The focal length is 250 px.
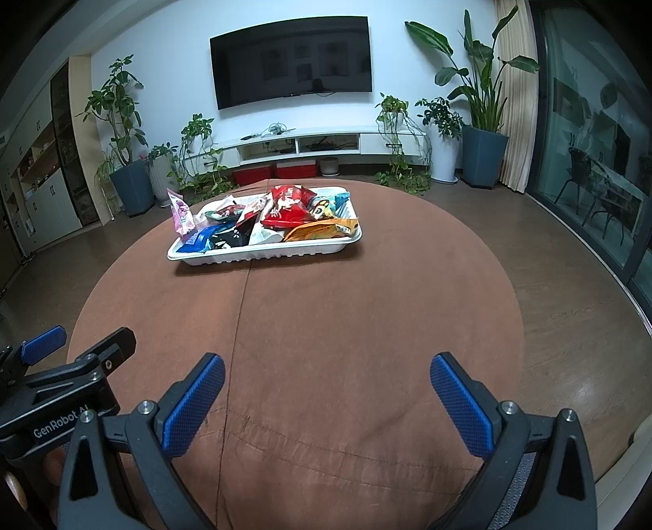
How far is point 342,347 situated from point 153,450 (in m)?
0.178

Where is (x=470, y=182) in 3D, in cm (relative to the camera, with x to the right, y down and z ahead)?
(125.7, -88.2, 181.9)

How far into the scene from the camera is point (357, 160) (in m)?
1.996

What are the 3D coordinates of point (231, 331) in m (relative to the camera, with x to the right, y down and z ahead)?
(-0.097, 0.049, 0.236)

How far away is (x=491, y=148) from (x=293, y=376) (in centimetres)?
225.3

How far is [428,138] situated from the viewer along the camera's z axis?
167.5 centimetres

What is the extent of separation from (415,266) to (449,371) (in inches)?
8.52

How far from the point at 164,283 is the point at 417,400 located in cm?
35.0

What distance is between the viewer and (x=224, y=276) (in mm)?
306

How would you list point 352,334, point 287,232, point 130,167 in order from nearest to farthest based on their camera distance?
point 352,334 < point 287,232 < point 130,167

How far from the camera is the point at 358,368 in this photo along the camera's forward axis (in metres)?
0.192

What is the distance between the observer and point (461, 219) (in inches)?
54.62

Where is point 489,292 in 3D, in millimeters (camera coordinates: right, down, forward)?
(186, 11, 244)

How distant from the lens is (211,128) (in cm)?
180.7

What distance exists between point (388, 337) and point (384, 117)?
191.0cm

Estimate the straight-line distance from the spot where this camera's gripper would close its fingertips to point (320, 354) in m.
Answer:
0.082

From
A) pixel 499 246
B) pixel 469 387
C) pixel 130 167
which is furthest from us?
pixel 130 167

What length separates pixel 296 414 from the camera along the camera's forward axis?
0.164m

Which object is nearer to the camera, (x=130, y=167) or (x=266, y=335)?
(x=266, y=335)

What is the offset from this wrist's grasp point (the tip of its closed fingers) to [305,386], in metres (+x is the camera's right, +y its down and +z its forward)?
(-0.018, 0.045, 0.054)

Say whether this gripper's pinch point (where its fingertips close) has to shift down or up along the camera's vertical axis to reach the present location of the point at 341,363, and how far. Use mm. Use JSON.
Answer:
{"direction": "down", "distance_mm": 30}

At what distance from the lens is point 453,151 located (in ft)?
5.491

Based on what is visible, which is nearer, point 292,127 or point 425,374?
point 425,374

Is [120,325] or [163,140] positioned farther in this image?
[163,140]

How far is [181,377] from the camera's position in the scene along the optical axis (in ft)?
0.648

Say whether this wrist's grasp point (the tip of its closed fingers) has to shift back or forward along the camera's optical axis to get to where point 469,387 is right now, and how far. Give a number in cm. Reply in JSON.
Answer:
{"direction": "back", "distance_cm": 5.3}

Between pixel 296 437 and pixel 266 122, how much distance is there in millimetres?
2327
